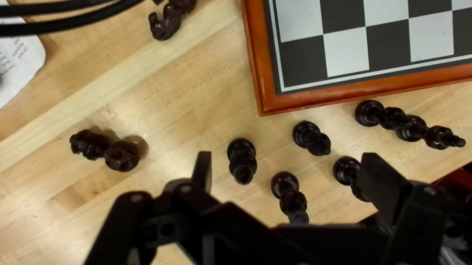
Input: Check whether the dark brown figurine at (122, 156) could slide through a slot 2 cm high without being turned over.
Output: No.
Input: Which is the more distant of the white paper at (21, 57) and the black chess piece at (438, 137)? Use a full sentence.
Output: Between the white paper at (21, 57) and the black chess piece at (438, 137), the one lying at greater depth is the white paper.
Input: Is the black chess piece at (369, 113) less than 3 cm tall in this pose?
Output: No.
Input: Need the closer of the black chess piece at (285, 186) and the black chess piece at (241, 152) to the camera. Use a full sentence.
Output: Measured from the camera, the closer of the black chess piece at (285, 186) and the black chess piece at (241, 152) is the black chess piece at (241, 152).
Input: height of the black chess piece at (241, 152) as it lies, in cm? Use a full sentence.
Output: As it sits, the black chess piece at (241, 152) is 8.2 cm tall.
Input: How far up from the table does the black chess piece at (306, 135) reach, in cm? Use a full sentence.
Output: The black chess piece at (306, 135) stands 6.6 cm high.
